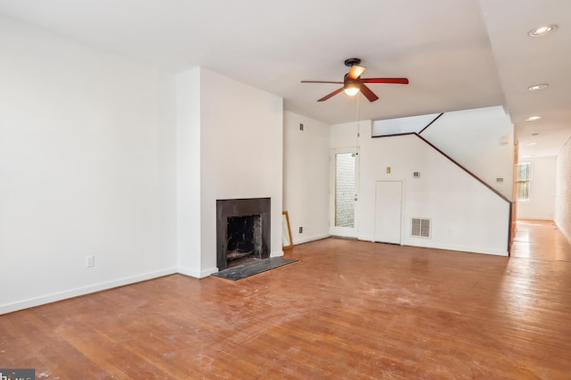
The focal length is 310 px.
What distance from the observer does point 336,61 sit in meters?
3.93

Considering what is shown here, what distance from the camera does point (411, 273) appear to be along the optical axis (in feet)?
15.3

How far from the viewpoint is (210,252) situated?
14.6ft

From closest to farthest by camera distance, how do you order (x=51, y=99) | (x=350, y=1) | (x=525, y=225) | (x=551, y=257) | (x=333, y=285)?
(x=350, y=1) → (x=51, y=99) → (x=333, y=285) → (x=551, y=257) → (x=525, y=225)

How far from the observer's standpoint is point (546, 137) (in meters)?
8.05

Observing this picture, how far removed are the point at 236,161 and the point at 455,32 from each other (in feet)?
10.6

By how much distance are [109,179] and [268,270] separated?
2.52 m

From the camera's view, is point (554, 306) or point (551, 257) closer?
point (554, 306)

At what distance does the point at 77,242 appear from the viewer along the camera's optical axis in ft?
11.4

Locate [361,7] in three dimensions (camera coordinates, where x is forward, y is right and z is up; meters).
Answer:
(2.74, 0.68, 1.65)

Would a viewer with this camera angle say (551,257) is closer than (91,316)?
No

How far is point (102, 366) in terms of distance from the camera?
2166 mm

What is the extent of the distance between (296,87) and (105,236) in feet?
11.5

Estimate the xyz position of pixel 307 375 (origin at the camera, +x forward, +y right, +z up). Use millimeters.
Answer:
(2111, 147, -1260)

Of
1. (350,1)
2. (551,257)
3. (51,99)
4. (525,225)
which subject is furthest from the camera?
(525,225)

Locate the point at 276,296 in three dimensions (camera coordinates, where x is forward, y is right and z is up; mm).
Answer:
(3600, -111, -1244)

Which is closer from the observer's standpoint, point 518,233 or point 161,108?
point 161,108

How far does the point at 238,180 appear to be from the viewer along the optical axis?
4859mm

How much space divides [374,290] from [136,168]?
11.3 ft

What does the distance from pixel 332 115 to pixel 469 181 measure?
310 centimetres

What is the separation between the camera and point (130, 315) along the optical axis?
3037 millimetres

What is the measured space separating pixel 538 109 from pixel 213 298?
5949mm

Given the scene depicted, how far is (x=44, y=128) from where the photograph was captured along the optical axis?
321 cm
